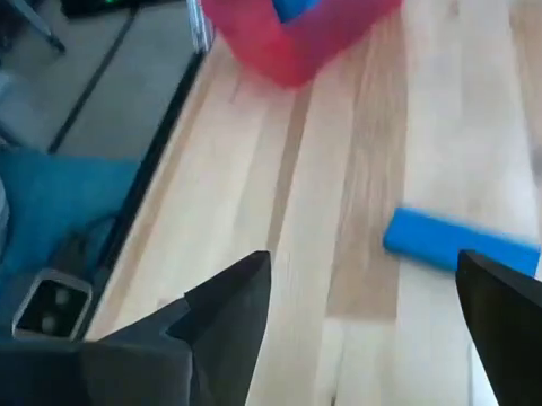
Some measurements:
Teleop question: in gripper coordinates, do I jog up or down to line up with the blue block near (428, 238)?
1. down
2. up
1
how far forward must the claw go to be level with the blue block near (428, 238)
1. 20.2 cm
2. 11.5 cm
2
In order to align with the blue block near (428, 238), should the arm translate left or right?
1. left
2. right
2
